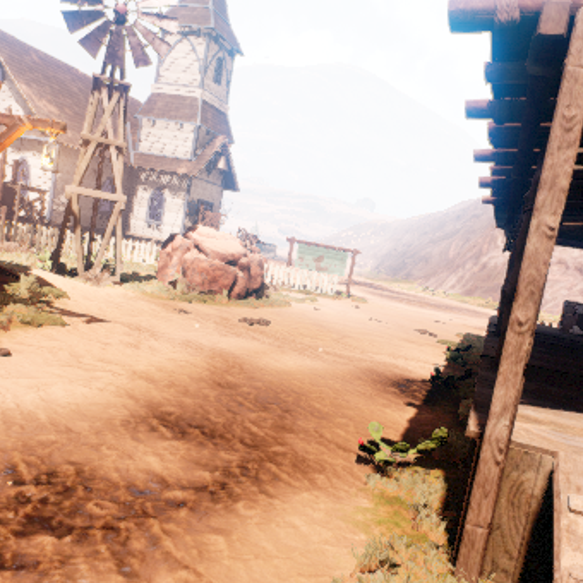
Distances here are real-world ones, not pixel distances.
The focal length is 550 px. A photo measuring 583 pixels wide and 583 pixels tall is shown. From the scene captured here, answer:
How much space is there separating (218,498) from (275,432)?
161cm

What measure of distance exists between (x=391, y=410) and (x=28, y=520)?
4.81m

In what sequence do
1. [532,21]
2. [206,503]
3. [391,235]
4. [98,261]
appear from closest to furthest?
1. [532,21]
2. [206,503]
3. [98,261]
4. [391,235]

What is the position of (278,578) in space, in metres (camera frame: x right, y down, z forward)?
(-0.06, 1.71, 3.19)

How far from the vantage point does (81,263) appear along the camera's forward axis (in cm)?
1501

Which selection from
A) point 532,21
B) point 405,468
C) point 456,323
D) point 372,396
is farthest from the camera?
point 456,323

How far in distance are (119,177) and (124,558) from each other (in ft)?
43.6

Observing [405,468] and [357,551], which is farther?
[405,468]

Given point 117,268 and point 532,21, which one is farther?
point 117,268

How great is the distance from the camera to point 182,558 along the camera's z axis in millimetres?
3266

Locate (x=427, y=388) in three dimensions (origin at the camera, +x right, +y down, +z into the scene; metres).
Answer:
(2.33, 1.64, 9.00)

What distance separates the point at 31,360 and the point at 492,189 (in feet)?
25.5

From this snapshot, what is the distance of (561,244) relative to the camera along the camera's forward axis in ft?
51.4

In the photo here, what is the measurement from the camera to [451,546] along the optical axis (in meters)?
3.55

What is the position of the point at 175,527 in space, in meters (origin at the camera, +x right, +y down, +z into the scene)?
(-0.73, 1.54, 3.57)

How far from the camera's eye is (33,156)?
30.0 m

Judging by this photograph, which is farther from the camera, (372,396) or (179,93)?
(179,93)

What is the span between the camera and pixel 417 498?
4326mm

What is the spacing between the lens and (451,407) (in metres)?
7.86

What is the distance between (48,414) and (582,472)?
453 cm

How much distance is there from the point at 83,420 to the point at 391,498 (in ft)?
9.61

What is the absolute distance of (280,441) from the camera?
5.46 metres

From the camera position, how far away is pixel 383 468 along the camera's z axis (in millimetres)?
4934
